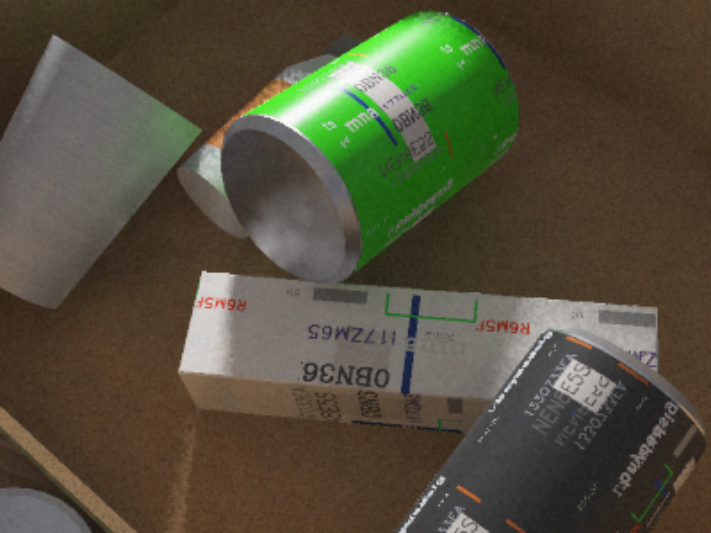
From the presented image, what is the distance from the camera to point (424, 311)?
1.413ft

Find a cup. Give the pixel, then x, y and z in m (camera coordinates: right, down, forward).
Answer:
(66, 175), at (-0.115, -0.036, 0.441)

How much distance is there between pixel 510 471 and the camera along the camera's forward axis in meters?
0.34

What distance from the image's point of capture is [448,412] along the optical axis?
0.43 m

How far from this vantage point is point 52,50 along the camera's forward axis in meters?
0.45

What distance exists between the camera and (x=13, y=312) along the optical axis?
0.49 m

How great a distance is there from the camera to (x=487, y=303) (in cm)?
43.0

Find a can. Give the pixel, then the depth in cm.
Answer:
(530, 514), 33.2 cm

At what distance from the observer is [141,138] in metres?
0.45
